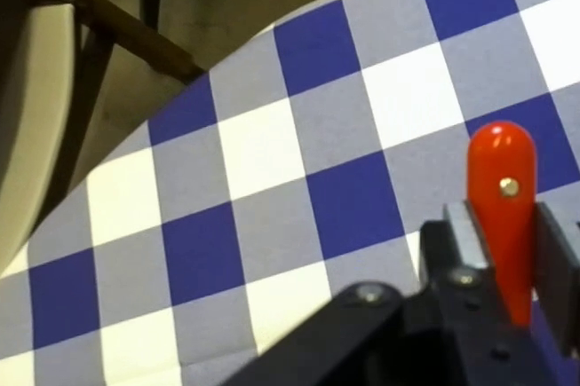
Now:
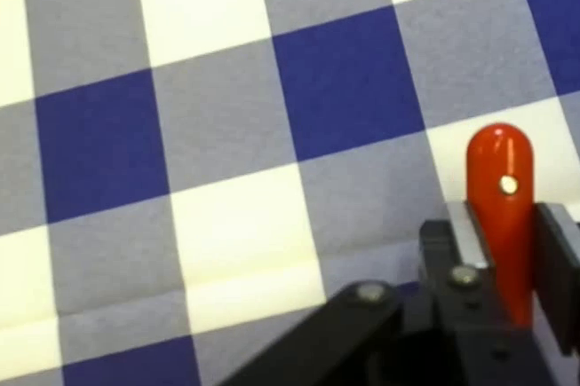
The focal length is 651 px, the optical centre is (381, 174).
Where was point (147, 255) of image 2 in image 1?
[232, 324]
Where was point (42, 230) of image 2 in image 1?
[168, 310]
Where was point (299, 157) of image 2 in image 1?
[325, 256]
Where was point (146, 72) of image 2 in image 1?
[228, 203]
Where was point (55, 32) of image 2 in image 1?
[172, 180]
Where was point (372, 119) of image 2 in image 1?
[370, 228]
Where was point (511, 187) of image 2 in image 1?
moved
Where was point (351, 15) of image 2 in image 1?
[355, 158]
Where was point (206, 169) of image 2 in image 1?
[267, 266]
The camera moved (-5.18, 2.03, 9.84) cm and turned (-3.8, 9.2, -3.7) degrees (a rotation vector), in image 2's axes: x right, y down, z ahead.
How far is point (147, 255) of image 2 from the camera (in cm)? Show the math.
In image 1: (232, 324)
Lens distortion: small
Corrected for the turn = (232, 324) rotated by (3.8, -9.2, 3.7) degrees = (111, 272)
Disparity in x = 111 - 147 = -36 px
Pixels from centre = 111 - 381 = -270 px
Depth = (focal length × move right - pixels from centre × move ahead) / disparity = (651 × (-5.18) - (-270) × 9.84) / (-36) = (-3372.18 - (-2656.8)) / (-36) = -715.38 / (-36) = 19.9 cm
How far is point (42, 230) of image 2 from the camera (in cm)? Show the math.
In image 1: (168, 310)
Lens distortion: small
Corrected for the turn = (168, 310) rotated by (3.8, -9.2, 3.7) degrees = (40, 255)
Disparity in y = 255 - 230 = 25 px
Pixels from centre = 255 - 174 = 81 px
Depth = (focal length × move down - pixels from centre × move ahead) / disparity = (651 × 2.03 - 81 × 9.84) / 25 = (1321.53 - 797.04) / 25 = 524.49 / 25 = 21.0 cm
